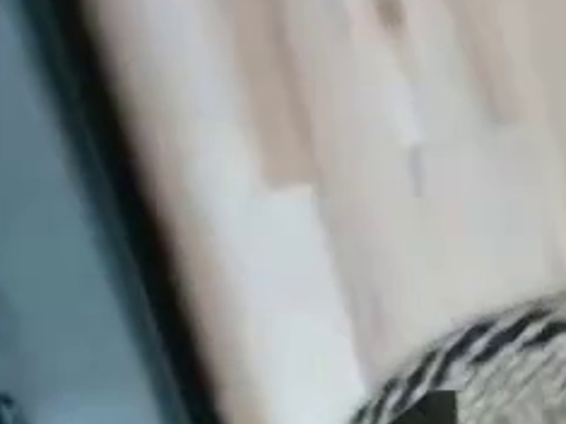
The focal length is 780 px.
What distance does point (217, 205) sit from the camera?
1.067 feet

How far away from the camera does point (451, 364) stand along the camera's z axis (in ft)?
0.831

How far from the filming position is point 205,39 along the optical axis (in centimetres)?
30.4

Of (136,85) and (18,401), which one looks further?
(18,401)

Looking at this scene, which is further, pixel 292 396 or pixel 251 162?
pixel 292 396

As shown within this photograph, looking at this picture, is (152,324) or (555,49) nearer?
(555,49)

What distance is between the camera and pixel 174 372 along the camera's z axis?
0.356 m

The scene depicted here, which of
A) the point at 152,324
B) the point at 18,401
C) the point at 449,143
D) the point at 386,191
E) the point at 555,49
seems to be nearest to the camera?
the point at 555,49

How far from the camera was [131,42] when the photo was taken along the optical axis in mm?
336

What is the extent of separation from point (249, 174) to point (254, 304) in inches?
2.16

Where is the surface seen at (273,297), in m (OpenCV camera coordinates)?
(-0.003, 0.034, 0.317)

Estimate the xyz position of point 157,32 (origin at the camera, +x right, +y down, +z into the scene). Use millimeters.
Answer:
(-45, -67, 323)

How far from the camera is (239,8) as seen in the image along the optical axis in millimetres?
287

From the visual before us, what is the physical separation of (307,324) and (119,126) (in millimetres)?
116

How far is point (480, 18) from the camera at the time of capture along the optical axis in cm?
21.8

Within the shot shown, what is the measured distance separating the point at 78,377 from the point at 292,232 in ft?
7.013

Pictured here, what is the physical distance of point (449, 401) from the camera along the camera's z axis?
98mm

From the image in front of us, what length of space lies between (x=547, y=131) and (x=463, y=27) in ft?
0.127

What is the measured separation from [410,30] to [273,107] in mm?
68

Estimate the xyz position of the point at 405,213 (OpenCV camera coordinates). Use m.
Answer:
(0.040, 0.000, 0.257)

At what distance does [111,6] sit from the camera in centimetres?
33.8

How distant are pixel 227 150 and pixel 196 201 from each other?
1.27 inches

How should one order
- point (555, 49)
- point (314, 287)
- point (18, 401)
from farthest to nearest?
1. point (18, 401)
2. point (314, 287)
3. point (555, 49)
